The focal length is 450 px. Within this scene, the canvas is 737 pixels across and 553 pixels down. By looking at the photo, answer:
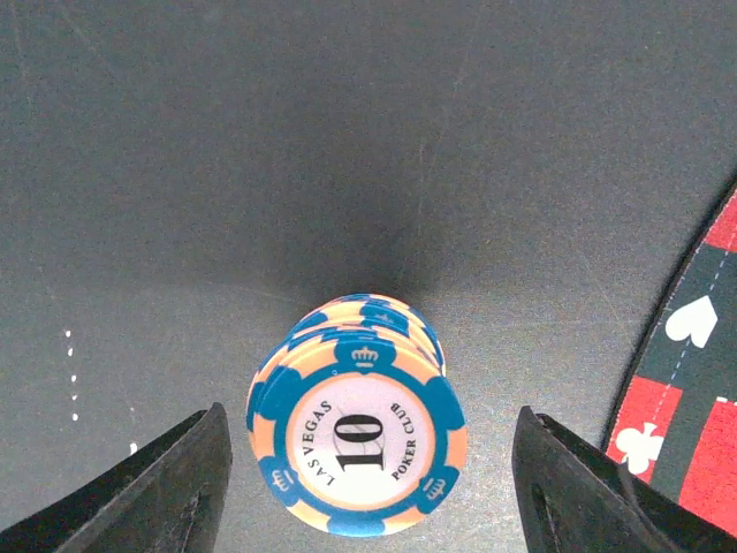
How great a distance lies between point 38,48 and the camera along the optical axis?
12.1 cm

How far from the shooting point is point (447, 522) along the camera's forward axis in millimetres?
142

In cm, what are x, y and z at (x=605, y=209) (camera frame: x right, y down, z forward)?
(6.6, -2.0, 12.5)

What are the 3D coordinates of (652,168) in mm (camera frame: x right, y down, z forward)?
(78, -31, 123)

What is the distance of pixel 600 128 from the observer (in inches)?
4.80

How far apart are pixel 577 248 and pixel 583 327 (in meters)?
0.023

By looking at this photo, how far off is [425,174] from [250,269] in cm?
5.6

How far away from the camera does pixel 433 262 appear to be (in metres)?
0.129

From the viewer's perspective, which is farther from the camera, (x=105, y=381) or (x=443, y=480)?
(x=105, y=381)

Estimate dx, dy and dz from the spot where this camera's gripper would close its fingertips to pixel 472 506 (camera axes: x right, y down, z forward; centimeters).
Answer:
(3.2, 3.8, 4.6)

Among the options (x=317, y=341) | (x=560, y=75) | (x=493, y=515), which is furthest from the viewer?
(x=493, y=515)

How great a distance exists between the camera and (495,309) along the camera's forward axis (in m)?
0.131

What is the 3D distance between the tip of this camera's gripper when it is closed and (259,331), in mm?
53

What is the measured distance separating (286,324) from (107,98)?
0.260 feet

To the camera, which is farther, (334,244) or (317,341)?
(334,244)

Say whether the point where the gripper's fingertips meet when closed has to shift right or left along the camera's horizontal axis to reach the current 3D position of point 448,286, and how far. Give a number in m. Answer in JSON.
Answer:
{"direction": "right", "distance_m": 0.022}

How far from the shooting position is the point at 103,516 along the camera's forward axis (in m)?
0.055

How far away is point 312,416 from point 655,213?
10.9cm

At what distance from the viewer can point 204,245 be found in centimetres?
12.9

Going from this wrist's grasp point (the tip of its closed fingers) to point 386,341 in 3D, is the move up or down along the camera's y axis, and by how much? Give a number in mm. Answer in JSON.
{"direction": "up", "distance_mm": 22}

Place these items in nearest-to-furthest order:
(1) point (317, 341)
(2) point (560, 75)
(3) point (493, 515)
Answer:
(1) point (317, 341)
(2) point (560, 75)
(3) point (493, 515)

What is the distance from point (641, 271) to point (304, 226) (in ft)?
0.318

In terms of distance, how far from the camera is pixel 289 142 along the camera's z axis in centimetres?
12.4

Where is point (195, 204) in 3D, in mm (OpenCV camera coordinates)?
(-49, -21, 127)

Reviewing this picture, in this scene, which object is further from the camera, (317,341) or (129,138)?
(129,138)

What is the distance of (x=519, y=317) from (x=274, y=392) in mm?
78

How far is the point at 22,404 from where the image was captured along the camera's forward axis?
138 mm
